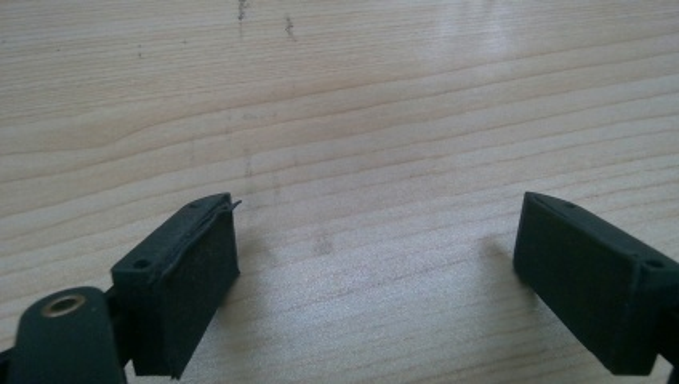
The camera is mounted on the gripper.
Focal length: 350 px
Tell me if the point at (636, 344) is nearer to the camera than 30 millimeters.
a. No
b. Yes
a
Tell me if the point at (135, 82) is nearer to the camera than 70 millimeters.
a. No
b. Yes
a
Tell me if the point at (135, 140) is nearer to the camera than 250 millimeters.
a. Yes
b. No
a
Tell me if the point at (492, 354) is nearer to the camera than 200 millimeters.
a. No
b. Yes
b
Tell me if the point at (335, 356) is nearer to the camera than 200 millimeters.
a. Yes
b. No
a
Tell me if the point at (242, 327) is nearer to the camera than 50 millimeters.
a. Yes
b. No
b
